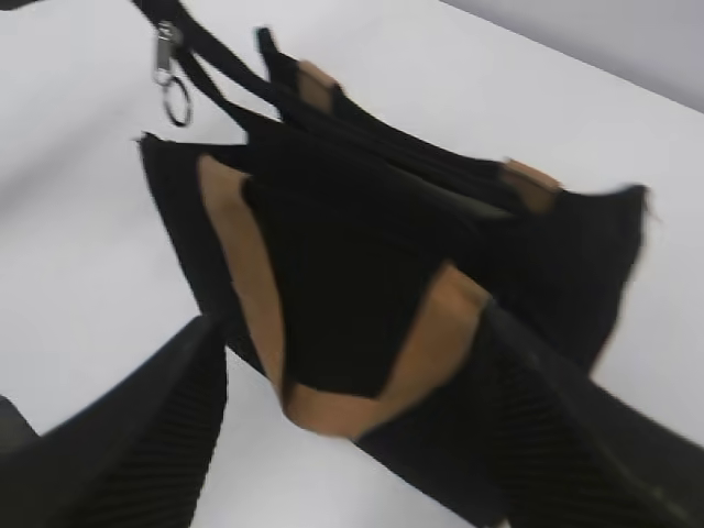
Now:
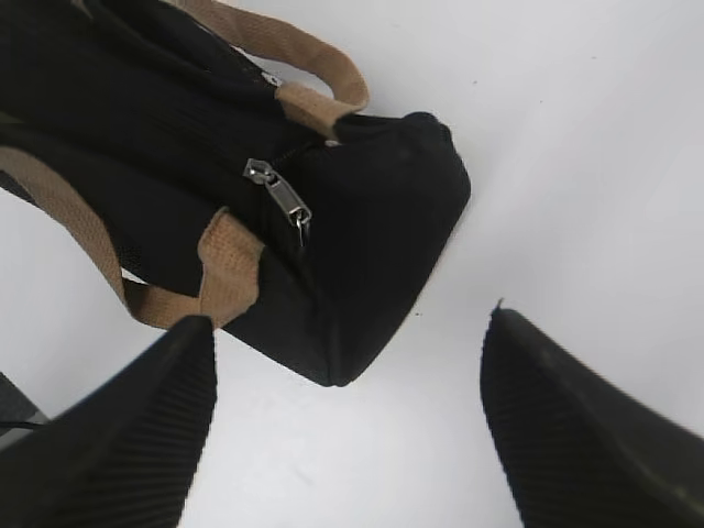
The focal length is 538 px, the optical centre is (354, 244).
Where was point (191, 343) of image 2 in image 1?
on the gripper
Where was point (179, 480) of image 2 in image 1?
on the gripper
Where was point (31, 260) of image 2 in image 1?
[122, 354]
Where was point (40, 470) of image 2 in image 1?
on the gripper
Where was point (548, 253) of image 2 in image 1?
[647, 342]
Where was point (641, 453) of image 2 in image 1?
on the gripper
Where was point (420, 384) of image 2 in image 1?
hidden
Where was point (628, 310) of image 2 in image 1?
out of view
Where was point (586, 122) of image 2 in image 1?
[658, 226]
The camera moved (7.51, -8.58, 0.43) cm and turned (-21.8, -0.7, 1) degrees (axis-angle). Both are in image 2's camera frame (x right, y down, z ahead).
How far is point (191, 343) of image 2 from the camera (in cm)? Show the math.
In image 1: it moves with the camera, so can't triangulate
Depth by eye ≈ 10.3 cm
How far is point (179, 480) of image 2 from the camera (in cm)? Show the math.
In image 1: it moves with the camera, so can't triangulate
Depth by eye ≈ 10.0 cm
